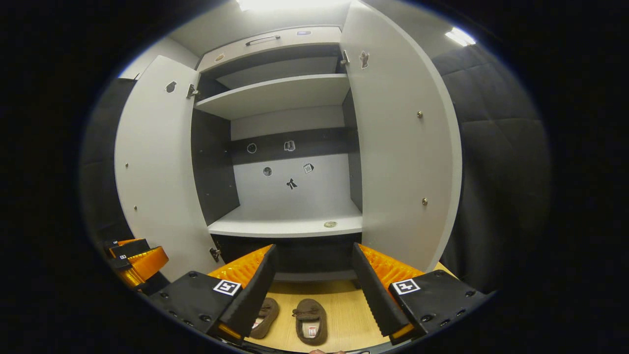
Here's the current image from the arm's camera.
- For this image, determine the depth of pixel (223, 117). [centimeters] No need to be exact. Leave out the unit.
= 52
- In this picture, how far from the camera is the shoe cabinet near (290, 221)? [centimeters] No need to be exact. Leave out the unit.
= 45
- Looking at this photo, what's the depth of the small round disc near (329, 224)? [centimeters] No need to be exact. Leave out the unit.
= 40
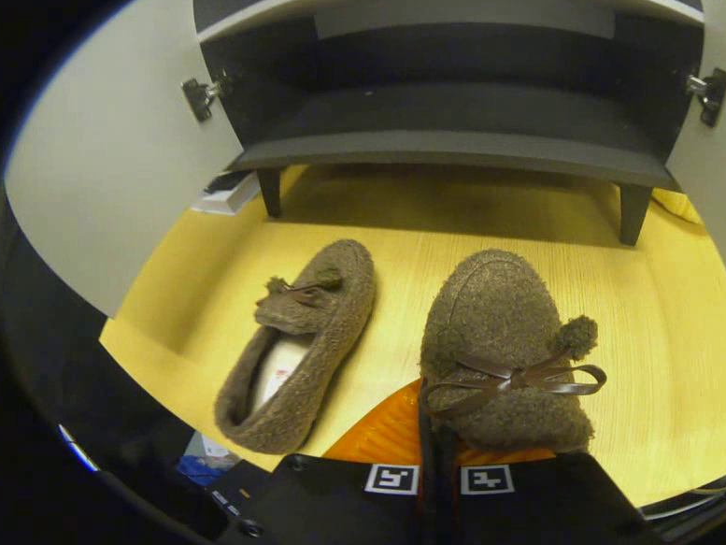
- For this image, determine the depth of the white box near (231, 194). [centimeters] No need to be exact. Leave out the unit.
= 42
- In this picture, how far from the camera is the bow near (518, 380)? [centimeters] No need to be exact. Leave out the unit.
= 10
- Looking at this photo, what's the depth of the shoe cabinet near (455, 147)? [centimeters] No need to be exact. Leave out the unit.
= 22
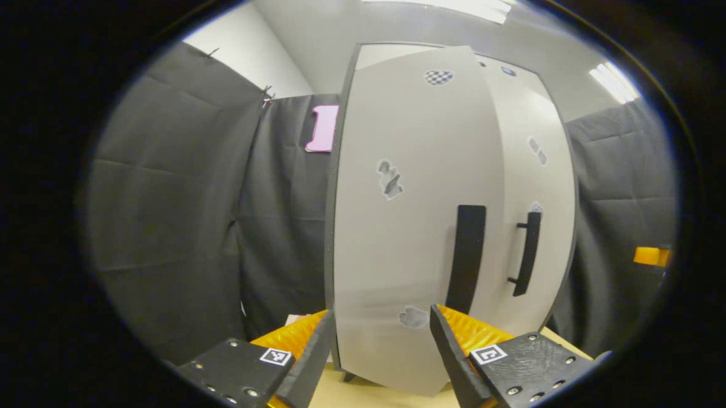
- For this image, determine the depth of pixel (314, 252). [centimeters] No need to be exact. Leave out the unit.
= 87
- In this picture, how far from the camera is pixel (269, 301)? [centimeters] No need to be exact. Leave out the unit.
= 81
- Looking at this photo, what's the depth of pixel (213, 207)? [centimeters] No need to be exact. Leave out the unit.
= 73
